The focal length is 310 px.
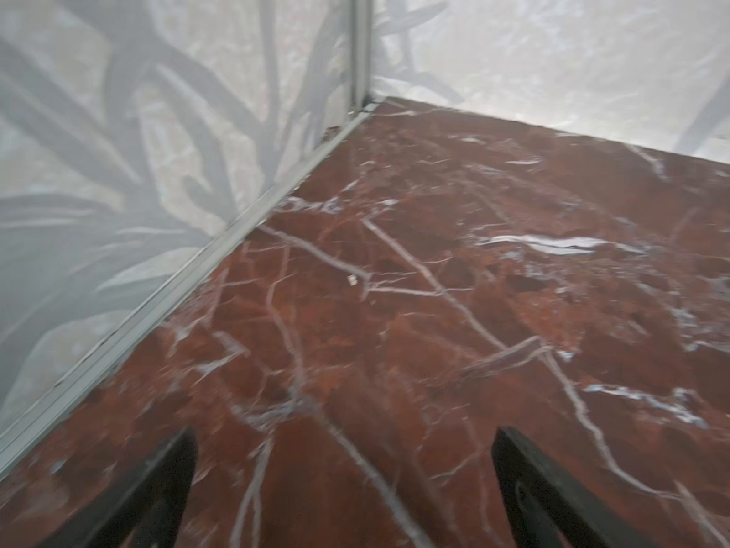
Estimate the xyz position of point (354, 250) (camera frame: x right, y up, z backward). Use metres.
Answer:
(-0.009, 0.017, -0.240)

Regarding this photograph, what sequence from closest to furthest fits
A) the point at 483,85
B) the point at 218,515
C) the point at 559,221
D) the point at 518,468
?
the point at 518,468 → the point at 218,515 → the point at 559,221 → the point at 483,85

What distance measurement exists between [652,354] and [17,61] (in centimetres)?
39.1

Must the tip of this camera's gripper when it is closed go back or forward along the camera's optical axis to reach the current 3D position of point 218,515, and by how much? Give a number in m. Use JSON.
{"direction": "forward", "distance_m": 0.042}

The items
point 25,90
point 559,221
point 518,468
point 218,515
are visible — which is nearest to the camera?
point 518,468

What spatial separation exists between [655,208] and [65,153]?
0.447m

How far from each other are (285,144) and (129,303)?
0.234 m

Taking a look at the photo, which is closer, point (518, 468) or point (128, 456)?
point (518, 468)

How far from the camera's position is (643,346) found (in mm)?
196

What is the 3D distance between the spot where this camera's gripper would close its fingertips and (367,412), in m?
0.076

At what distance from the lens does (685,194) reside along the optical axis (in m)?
0.290

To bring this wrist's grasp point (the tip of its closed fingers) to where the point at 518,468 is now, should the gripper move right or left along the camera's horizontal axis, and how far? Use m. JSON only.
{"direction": "right", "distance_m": 0.048}

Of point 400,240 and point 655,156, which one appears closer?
point 400,240

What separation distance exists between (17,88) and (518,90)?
46.0 cm

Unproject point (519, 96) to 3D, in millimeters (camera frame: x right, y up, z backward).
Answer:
(190, 206, -393)

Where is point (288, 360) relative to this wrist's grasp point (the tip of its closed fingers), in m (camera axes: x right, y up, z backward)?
(-0.040, 0.002, -0.089)

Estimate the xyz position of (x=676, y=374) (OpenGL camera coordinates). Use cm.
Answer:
(17.6, -5.3, -18.7)

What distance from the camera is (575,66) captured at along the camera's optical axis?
35.4 centimetres

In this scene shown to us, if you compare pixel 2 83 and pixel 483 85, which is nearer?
pixel 2 83

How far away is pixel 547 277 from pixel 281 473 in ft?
0.681

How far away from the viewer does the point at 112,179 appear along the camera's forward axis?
211mm

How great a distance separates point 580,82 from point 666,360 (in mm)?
308

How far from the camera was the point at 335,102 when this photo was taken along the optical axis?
0.434 meters

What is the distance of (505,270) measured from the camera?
0.759 ft

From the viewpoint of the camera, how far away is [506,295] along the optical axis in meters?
0.217

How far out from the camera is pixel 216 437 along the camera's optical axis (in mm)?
156

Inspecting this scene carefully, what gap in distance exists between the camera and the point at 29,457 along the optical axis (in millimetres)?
146
